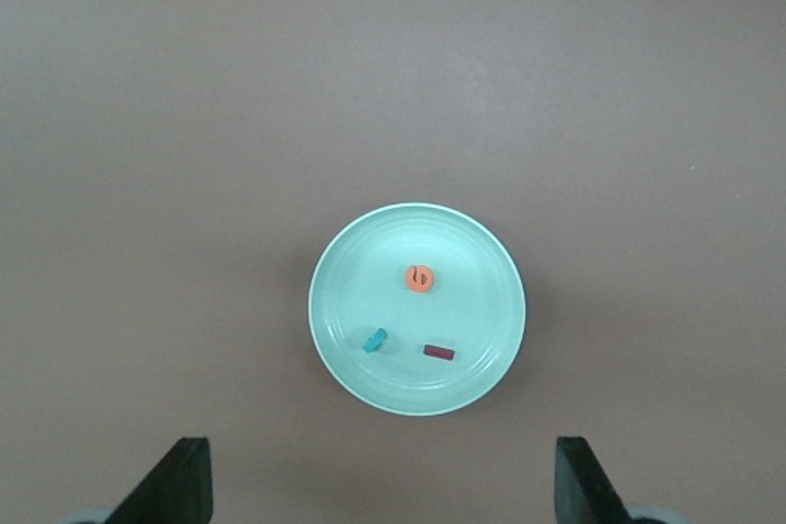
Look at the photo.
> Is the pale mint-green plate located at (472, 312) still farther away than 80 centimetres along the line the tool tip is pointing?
No
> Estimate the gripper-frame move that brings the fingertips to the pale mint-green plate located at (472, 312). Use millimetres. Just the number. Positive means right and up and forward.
(+56, -48, +376)
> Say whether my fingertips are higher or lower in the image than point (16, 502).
Higher
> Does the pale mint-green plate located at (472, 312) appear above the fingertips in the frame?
Yes
